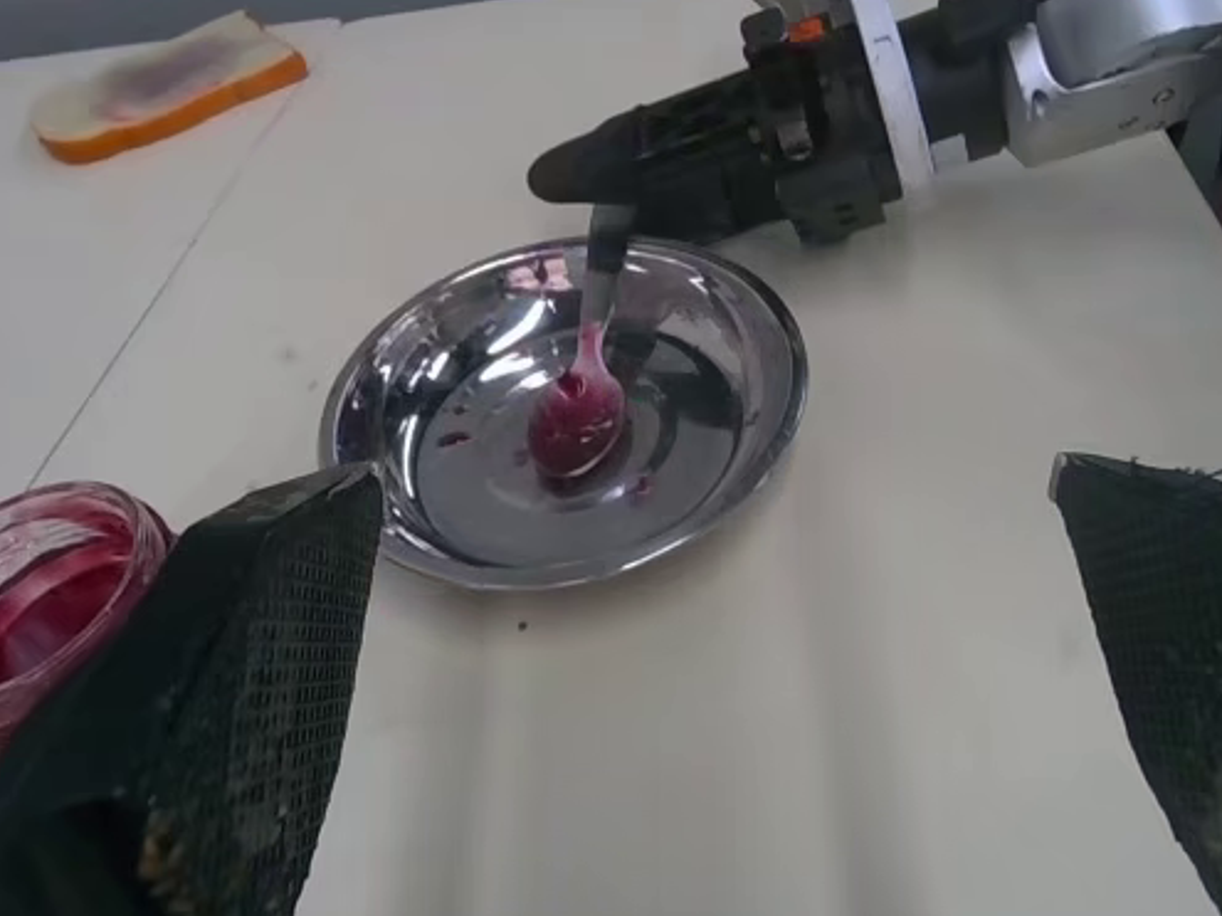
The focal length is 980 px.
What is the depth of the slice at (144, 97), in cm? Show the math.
Physical span ≈ 13.9 cm
Endpoints: (43, 140), (282, 40)
Span in the image = √((282 - 43)² + (140 - 40)²) = 259 px
Distance = focal length × physical span / span in the image = 980 × 13.9 / 259 = 52.6 cm
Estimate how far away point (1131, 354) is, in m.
0.289
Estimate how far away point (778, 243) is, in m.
0.350
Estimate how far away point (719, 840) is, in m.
0.207
